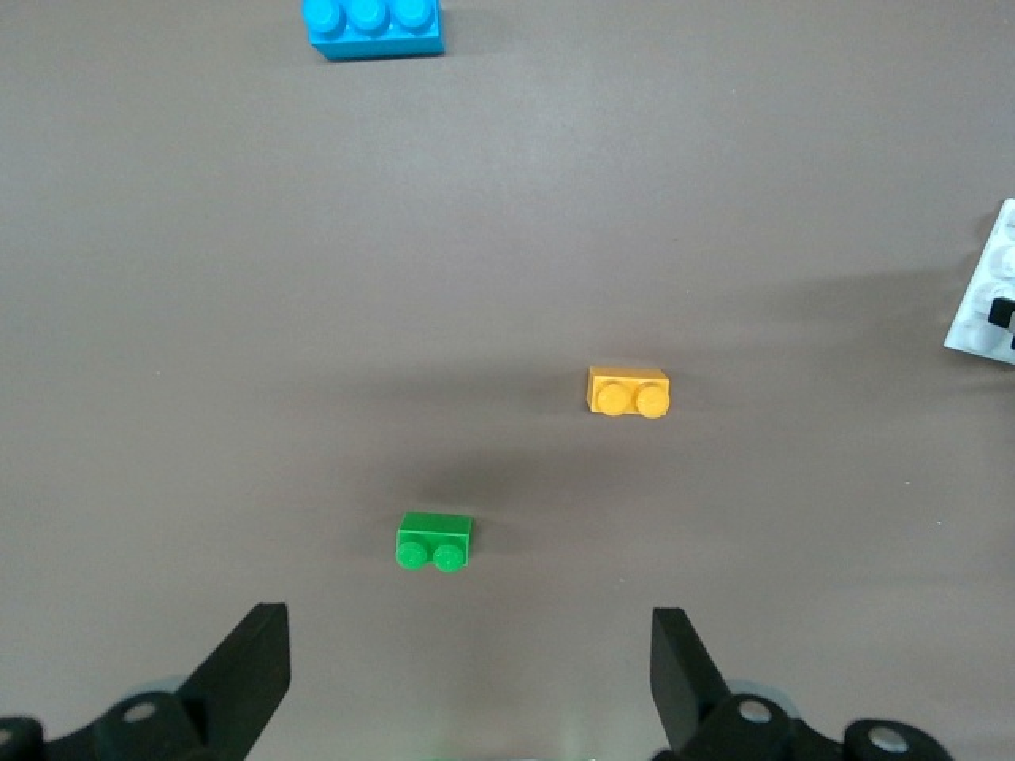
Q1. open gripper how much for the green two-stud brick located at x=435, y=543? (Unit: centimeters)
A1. 6.4 cm.

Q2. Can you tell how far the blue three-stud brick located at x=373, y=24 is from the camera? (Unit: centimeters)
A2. 42.5 cm.

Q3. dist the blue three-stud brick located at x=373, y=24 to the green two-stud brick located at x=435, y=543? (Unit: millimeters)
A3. 403 mm.

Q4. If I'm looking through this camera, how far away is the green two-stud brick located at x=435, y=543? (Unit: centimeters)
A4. 53.1 cm.

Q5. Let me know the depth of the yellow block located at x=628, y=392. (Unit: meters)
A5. 0.494 m.

